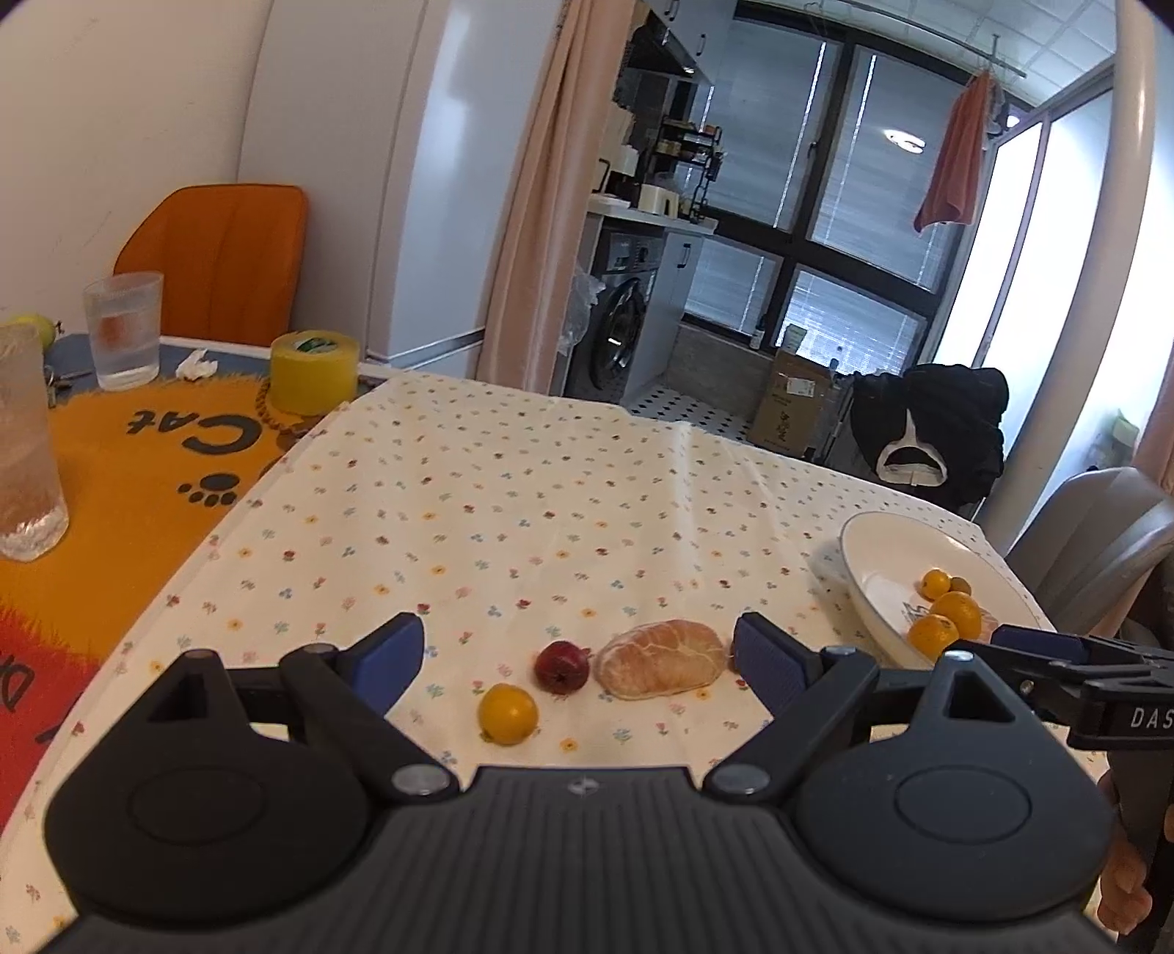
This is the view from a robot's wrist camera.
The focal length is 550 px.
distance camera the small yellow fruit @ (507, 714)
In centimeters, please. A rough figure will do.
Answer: about 21 centimeters
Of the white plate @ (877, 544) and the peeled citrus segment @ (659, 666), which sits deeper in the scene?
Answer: the white plate
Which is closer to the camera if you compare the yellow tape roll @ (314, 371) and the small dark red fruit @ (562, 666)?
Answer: the small dark red fruit
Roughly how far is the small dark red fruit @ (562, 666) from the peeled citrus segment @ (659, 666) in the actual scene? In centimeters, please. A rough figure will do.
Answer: about 5 centimeters
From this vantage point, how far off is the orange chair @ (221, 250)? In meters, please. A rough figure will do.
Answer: about 0.80 meters
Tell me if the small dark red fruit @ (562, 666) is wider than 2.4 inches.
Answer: nope
